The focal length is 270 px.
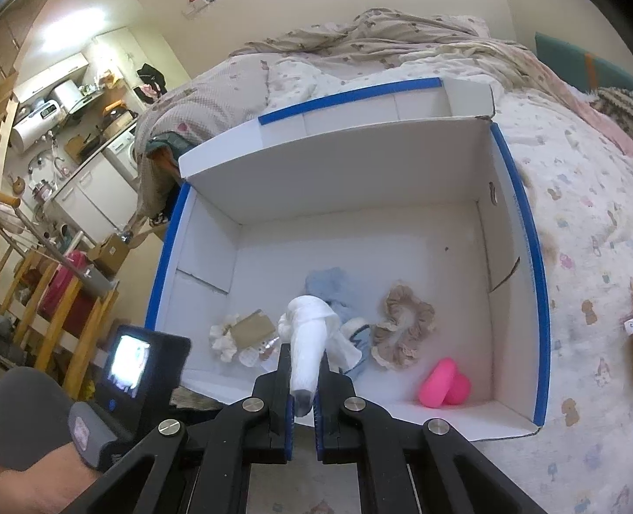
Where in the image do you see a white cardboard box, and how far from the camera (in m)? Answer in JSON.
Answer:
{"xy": [519, 262], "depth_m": 0.153}

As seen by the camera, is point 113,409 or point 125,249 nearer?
point 113,409

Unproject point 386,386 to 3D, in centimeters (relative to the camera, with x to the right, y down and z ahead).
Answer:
(6.8, 12.1, 22.9)

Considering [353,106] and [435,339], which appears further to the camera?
[353,106]

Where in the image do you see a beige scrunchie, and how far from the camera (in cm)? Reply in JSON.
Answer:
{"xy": [406, 327], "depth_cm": 24.3}

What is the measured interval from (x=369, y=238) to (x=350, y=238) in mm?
23

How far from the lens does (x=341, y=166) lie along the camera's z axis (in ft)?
0.85

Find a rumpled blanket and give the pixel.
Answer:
[393, 30]

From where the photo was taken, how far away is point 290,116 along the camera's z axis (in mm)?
442

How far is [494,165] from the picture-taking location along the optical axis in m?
0.18

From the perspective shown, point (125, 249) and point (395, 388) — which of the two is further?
point (125, 249)

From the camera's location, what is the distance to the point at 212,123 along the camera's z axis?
568 millimetres

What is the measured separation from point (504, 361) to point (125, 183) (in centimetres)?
304.7

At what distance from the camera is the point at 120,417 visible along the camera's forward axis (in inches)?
4.84

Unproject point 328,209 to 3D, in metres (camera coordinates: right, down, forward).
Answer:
(0.016, -0.059, 0.330)

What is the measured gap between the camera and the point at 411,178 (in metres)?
0.26

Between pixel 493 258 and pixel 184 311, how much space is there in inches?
13.10

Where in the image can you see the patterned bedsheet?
(589, 227)

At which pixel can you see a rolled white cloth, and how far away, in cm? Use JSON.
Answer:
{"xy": [307, 344], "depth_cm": 10.2}

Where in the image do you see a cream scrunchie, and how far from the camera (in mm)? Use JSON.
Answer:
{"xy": [225, 338], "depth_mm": 292}

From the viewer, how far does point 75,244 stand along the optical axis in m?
1.58

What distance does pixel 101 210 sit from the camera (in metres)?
1.92

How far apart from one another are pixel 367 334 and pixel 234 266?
219mm
